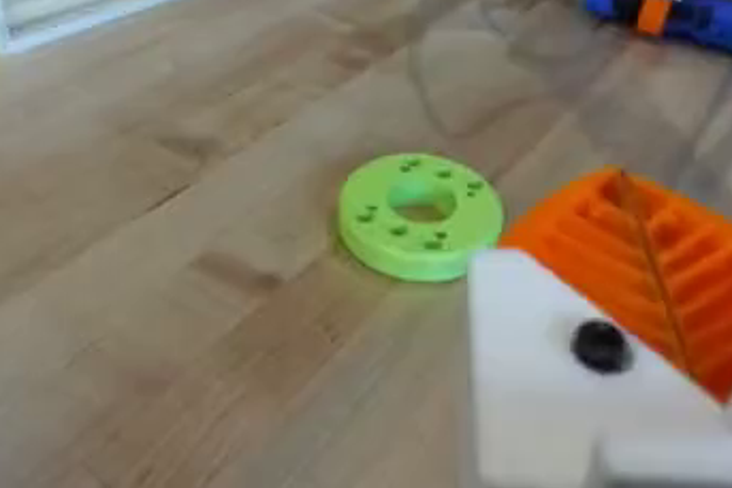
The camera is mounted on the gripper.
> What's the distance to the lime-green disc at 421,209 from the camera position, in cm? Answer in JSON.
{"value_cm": 43.9}
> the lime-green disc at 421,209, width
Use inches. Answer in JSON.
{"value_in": 3.5}
